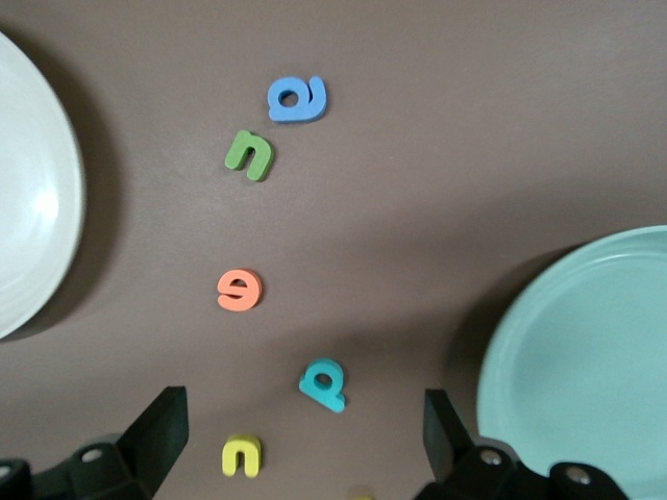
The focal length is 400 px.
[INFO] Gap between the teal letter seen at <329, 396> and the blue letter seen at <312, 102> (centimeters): 14.2
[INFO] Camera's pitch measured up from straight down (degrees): 6
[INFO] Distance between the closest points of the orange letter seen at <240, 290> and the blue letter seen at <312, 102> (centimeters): 8.8
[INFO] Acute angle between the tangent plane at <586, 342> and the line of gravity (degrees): 86
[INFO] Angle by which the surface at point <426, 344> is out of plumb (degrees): 90
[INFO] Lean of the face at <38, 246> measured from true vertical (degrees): 76
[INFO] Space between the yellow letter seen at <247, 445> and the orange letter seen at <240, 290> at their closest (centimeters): 8.3
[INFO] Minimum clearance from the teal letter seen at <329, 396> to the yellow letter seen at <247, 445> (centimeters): 4.5
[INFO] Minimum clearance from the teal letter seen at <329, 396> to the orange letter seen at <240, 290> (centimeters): 5.0
